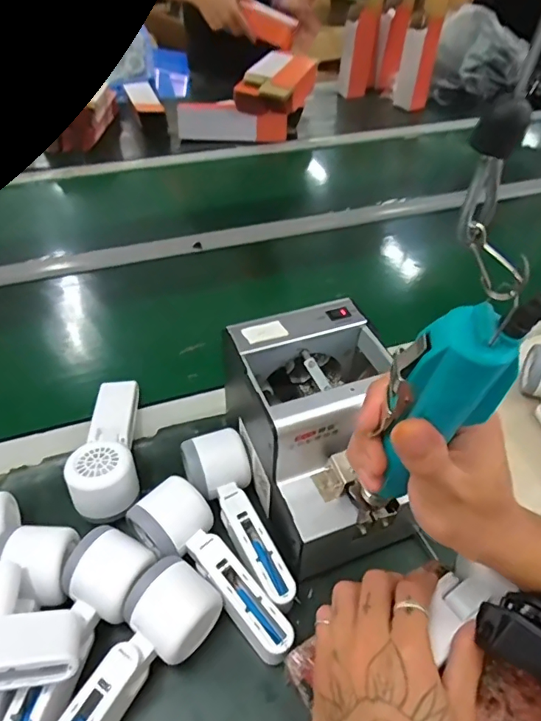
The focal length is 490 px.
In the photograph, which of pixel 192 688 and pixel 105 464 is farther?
pixel 105 464

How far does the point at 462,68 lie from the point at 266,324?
121.2 cm

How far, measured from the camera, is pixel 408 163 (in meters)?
1.38

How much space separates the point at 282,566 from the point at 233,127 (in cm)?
98.2

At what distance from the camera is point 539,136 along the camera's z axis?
1.51m

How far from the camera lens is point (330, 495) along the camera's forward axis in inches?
15.24

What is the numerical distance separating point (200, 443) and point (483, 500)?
0.847 feet

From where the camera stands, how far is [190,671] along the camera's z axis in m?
0.37

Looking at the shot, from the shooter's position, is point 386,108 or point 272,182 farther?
point 386,108

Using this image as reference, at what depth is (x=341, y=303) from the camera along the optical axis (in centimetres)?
44.9

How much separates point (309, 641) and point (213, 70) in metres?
1.46

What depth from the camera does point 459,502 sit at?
26.9 cm

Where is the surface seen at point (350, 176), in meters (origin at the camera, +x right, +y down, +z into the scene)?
(0.247, -0.568, 1.519)

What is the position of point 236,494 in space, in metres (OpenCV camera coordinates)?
(-0.030, 0.116, 0.427)

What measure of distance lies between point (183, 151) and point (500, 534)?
1.08 meters

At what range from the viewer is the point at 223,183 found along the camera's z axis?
1169mm

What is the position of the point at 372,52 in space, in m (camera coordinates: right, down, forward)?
(0.282, -0.851, 1.358)

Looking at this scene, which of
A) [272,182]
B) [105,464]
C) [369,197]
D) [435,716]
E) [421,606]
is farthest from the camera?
[369,197]

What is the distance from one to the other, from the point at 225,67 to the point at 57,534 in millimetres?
1354

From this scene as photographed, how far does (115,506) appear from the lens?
0.43 m

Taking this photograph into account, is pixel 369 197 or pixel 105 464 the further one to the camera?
pixel 369 197

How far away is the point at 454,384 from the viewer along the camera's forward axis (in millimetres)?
222

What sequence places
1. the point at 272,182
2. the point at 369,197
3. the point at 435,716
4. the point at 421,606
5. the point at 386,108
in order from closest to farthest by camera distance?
1. the point at 435,716
2. the point at 421,606
3. the point at 272,182
4. the point at 386,108
5. the point at 369,197
